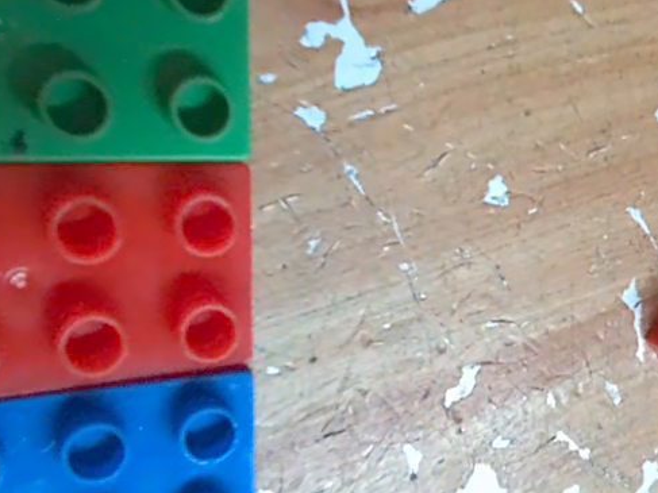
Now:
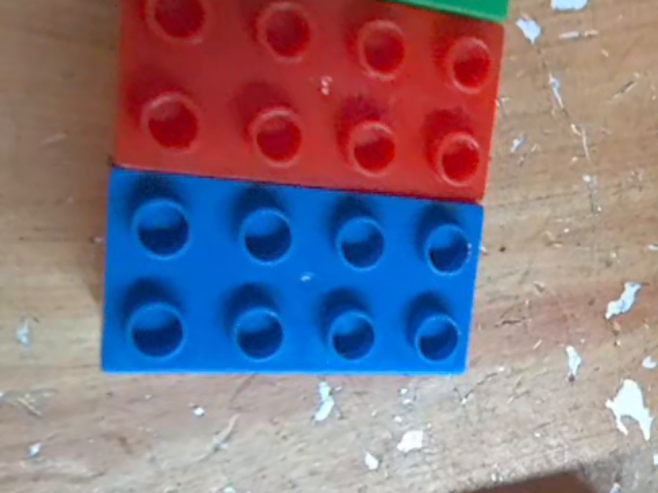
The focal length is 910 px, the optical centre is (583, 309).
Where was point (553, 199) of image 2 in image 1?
[366, 295]
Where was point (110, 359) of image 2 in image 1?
out of view
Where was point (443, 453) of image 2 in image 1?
out of view
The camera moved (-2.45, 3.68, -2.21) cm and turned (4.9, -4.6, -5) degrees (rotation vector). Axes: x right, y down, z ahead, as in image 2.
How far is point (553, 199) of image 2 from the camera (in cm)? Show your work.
Match in image 1: (366, 295)
Lens distortion: small
Corrected for the turn = (366, 295) rotated by (-4.9, 4.6, 5) degrees = (440, 357)
Parallax in y = 357 − 199 = 158 px
Pixels from centre = 357 − 309 = 48 px
Depth = (focal length × move down − pixels from centre × move ahead) / parallax = (910 × 3.68 − 48 × (-2.21)) / 158 = (3348.8 − (-106.08)) / 158 = 3454.88 / 158 = 21.9 cm
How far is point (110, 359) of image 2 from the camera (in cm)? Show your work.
Match in image 1: out of view, so can't triangulate
Estimated depth ≈ 14.9 cm
